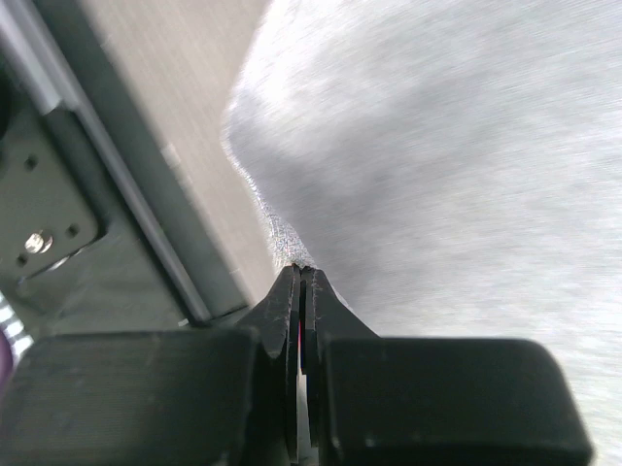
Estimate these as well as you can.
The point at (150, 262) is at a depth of 20.7 cm.
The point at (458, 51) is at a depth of 15.6 cm.
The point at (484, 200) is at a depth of 16.8 cm.
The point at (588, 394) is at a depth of 18.2 cm.
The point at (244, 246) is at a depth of 19.6 cm.
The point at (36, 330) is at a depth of 22.9 cm.
